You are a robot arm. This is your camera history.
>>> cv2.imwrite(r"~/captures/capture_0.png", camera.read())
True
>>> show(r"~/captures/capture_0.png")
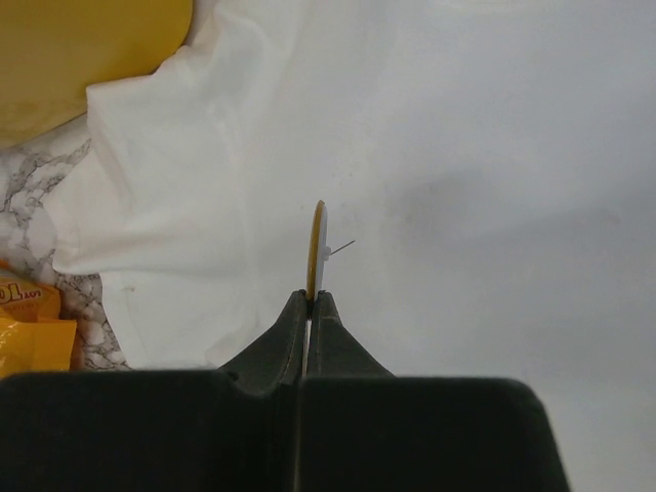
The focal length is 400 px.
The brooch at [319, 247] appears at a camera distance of six inches.
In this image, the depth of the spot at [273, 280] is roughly ten inches.
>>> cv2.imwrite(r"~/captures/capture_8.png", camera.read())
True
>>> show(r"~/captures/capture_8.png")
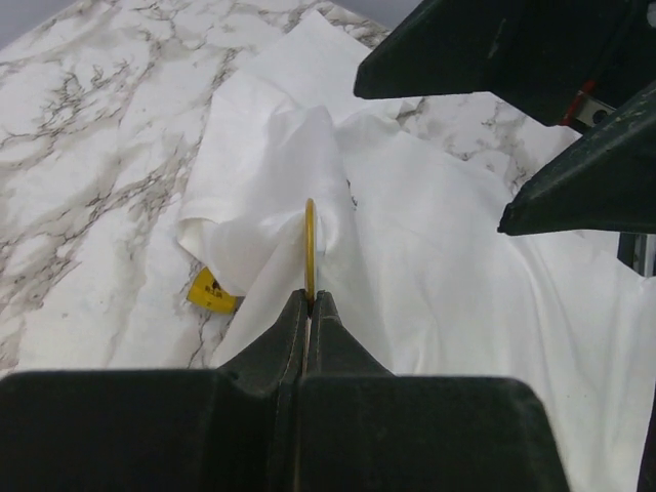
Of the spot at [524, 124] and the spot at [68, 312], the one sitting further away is the spot at [524, 124].
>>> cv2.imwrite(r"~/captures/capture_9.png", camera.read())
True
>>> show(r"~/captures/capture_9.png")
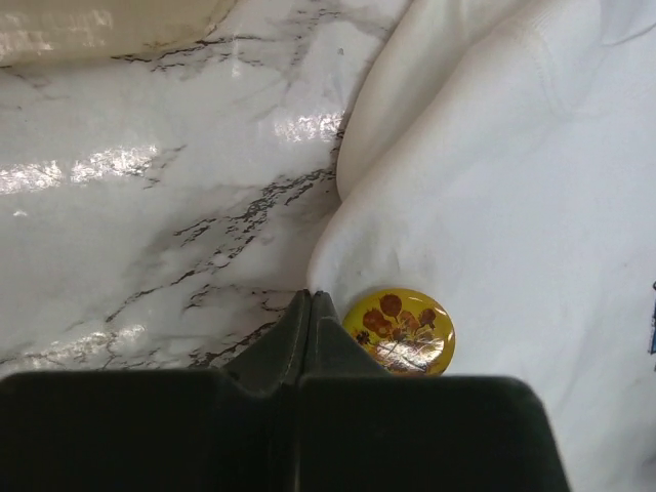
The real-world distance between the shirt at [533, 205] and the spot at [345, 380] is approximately seven inches.
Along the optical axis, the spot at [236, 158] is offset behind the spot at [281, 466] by three inches.
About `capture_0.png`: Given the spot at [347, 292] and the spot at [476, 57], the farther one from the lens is the spot at [347, 292].
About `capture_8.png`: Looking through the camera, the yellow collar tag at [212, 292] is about thirteen inches away.
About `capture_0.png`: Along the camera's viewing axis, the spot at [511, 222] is eight inches out.
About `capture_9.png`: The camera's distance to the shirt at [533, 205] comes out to seven inches.
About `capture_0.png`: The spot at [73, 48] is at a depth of eight inches.
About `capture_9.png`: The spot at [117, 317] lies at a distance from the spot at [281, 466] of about four inches.
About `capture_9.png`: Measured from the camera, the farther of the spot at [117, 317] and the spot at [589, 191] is the spot at [589, 191].
